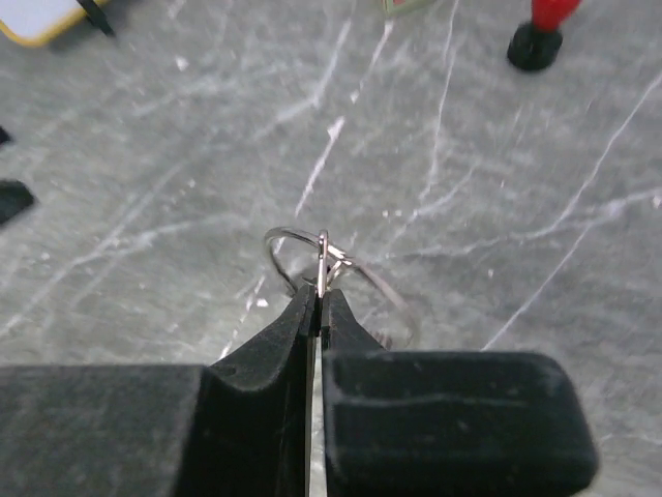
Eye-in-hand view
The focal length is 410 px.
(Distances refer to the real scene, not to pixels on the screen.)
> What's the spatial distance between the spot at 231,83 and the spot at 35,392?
39.7 centimeters
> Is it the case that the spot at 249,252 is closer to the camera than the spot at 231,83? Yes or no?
yes
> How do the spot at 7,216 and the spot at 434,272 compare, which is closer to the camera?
the spot at 7,216
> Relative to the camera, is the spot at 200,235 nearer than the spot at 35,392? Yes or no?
no
